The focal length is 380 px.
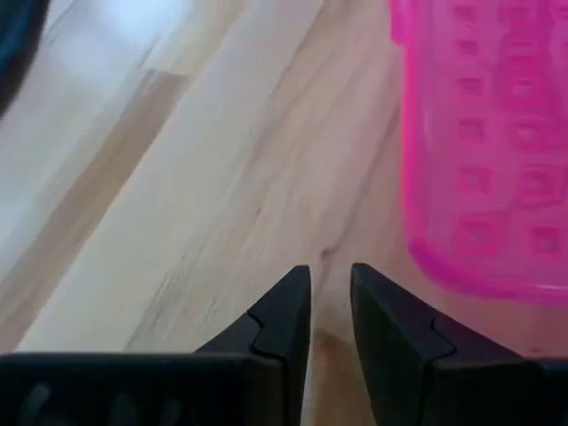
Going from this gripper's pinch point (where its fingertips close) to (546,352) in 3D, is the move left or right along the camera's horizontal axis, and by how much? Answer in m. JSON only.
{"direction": "right", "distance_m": 0.058}

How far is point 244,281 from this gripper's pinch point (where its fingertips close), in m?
0.037

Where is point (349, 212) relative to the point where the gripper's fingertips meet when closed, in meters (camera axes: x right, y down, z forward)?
(0.009, -0.021, 0.025)

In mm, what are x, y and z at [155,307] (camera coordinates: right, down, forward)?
(-46, 34, 139)

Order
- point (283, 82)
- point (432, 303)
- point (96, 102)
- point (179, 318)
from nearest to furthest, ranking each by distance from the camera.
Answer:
point (432, 303)
point (179, 318)
point (283, 82)
point (96, 102)

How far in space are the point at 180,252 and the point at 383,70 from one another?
0.362ft

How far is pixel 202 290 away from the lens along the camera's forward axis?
0.137 meters

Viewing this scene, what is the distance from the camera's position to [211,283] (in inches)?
5.40

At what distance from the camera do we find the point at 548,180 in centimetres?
13.5

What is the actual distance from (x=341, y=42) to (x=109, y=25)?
0.148m

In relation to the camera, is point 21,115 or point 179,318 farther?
point 21,115

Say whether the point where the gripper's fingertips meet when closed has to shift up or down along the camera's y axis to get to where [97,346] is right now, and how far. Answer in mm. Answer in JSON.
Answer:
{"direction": "down", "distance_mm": 27}

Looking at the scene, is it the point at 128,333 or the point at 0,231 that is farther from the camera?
the point at 0,231

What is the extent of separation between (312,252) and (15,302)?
12.4cm

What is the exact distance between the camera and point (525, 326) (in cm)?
10.5

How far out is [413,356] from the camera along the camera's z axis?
0.204 ft

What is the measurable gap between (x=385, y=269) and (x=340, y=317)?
2.1 centimetres

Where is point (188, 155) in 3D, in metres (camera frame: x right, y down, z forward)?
(-0.041, -0.025, 0.168)

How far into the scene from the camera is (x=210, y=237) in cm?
14.6

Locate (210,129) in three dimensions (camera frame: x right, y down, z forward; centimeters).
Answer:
(-3.3, -3.7, 17.1)

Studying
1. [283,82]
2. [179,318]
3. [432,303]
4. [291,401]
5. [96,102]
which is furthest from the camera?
[96,102]

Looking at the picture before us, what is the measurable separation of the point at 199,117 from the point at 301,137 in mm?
52

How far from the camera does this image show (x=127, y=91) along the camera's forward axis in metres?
0.199

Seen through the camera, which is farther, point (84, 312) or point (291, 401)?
point (84, 312)

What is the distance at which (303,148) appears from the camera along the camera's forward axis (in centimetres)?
15.2

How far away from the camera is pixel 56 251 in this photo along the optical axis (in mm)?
164

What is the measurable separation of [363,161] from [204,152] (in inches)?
2.70
